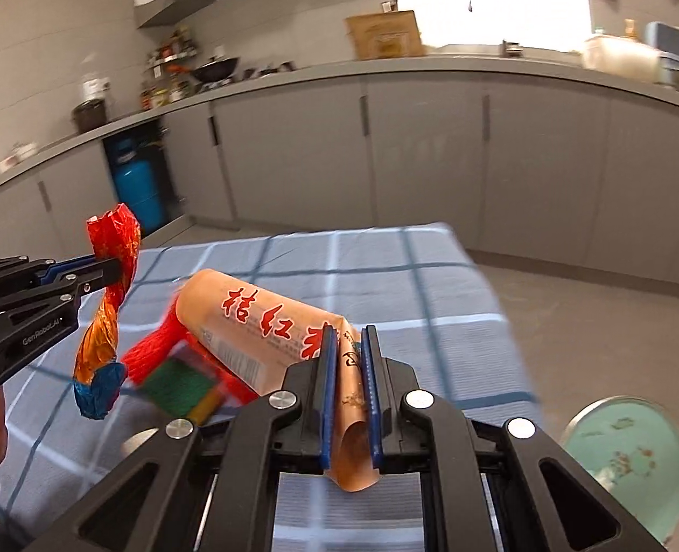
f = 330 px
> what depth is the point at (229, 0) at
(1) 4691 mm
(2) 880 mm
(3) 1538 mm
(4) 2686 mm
3
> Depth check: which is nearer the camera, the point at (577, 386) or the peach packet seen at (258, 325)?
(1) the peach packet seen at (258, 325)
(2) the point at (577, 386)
1
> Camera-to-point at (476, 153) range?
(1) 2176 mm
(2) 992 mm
2
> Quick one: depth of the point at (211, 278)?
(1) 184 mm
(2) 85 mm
1
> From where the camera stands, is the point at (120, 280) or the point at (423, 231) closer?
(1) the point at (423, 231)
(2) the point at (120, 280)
2
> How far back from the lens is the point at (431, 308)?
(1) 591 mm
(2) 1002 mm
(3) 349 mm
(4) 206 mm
3
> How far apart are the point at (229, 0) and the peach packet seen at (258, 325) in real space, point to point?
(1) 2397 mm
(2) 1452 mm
1
